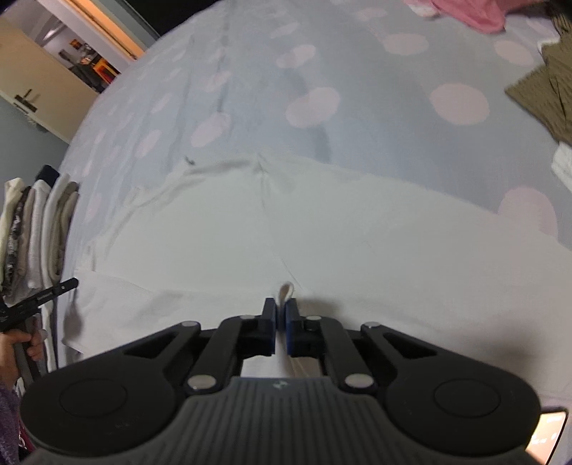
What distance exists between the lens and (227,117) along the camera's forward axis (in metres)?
0.366

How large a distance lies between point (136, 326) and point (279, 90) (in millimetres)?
372

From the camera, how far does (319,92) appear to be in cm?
30.3

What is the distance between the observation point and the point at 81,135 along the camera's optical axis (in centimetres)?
92.6

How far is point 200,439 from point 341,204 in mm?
219

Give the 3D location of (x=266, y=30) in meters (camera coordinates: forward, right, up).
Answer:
(0.464, -0.033, 0.471)

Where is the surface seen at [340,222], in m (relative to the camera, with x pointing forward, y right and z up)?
(0.228, 0.051, 0.015)

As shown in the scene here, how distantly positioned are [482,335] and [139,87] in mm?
1030

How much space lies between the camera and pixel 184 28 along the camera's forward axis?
863mm

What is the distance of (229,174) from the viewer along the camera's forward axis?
31.1 centimetres

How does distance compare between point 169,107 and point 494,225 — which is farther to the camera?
point 169,107

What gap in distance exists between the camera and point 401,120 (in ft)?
0.779

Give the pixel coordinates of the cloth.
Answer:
(286,290)

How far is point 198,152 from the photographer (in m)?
0.364

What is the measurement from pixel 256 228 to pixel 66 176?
2.232 feet

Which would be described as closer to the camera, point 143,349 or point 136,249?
point 143,349

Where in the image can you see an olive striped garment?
[547,96]

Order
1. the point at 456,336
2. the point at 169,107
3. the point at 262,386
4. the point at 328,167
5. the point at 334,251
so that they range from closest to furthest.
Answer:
the point at 262,386 < the point at 456,336 < the point at 334,251 < the point at 328,167 < the point at 169,107

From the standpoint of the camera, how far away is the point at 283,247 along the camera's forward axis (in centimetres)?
24.3
